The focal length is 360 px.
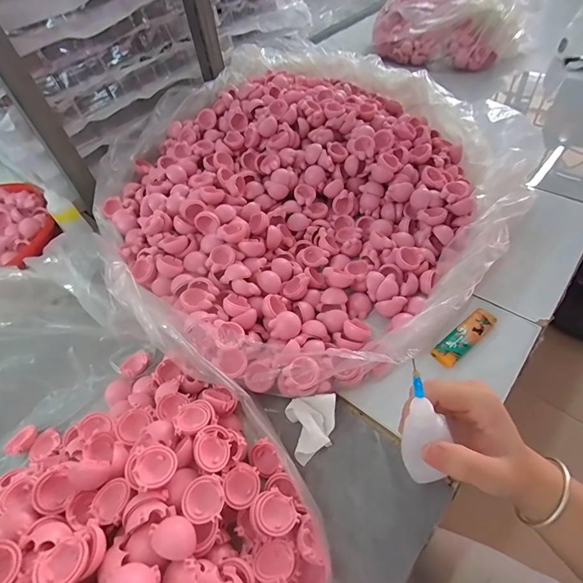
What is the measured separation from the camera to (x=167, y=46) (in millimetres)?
562

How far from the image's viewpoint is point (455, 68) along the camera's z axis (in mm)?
782

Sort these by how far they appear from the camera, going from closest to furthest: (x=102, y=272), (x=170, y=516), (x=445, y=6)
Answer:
(x=170, y=516)
(x=102, y=272)
(x=445, y=6)

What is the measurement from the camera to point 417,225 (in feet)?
1.503

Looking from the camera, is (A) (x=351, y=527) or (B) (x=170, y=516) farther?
(A) (x=351, y=527)

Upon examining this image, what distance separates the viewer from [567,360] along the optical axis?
115.9 centimetres

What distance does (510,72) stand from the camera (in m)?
0.817

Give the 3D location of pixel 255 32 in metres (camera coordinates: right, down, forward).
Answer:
(-0.075, -0.536, 0.744)

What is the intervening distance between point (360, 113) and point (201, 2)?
0.920 feet

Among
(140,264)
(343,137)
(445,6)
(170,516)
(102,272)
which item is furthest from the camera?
(445,6)

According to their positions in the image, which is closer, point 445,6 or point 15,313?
point 15,313

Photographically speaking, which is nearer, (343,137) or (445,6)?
(343,137)

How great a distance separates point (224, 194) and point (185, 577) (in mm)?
381

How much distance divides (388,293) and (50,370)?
0.375 meters

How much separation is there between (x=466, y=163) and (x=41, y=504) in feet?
1.977

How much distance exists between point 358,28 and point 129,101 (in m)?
0.672

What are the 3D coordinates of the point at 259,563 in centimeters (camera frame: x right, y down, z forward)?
(-2.3, 19.3, 25.6)

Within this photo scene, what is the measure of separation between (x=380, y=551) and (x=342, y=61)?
707 mm

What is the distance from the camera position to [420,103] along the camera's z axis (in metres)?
0.586

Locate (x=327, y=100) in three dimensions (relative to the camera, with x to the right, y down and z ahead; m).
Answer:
(0.053, -0.280, 0.527)

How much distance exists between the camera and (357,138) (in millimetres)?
485

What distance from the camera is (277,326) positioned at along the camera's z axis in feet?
1.187

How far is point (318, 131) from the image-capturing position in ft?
1.648
